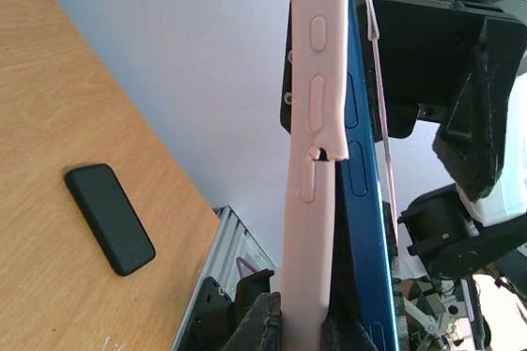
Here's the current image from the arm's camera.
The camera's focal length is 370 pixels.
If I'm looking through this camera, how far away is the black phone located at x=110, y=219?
47.0 cm

